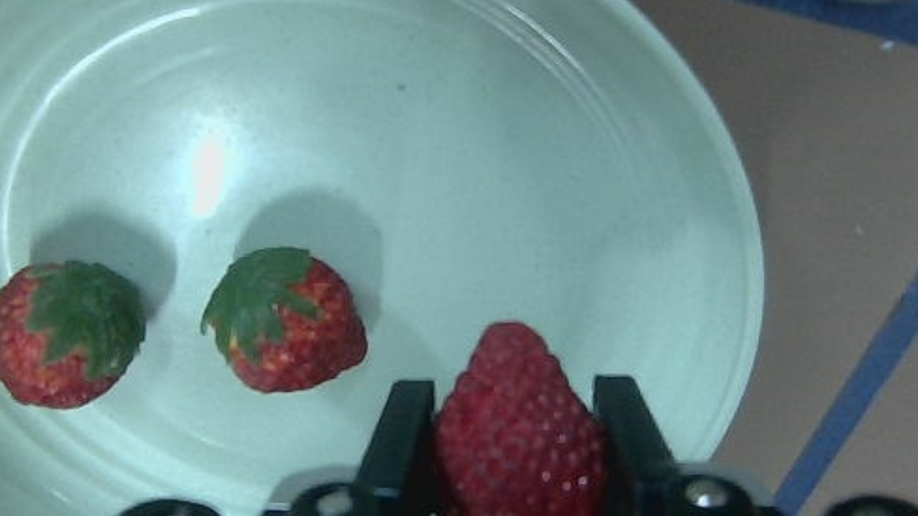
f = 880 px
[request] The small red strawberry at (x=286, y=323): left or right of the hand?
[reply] Left
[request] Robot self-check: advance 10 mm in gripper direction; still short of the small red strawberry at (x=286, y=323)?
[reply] Yes
